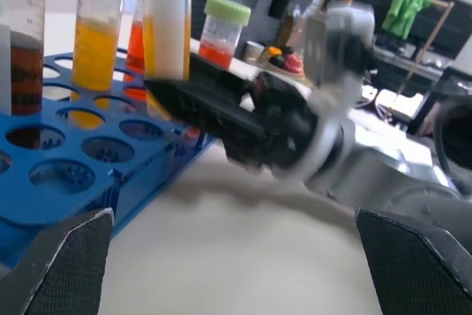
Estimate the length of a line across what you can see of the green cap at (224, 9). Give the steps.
Real size ≈ 3.7 cm
Edge pixels: (206, 3), (249, 18)
Size in the image = sqrt((249 - 206)^2 + (18 - 3)^2) = 46 px
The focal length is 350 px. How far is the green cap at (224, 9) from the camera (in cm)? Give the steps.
Distance = focal length * real size / size in the image = 350 * 3.7 / 46 = 28.2 cm
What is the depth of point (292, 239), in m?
0.249
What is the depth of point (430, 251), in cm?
6.9
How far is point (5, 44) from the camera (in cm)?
18.1
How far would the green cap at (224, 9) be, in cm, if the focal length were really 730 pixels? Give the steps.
Distance = focal length * real size / size in the image = 730 * 3.7 / 46 = 58.7 cm
